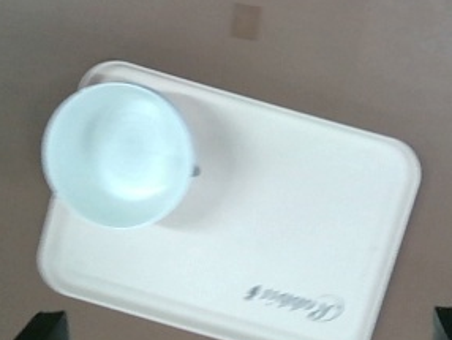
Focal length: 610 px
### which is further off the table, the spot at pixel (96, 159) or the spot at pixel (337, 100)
The spot at pixel (96, 159)

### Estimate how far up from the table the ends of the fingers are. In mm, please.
382 millimeters

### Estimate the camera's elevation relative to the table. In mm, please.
539 millimeters

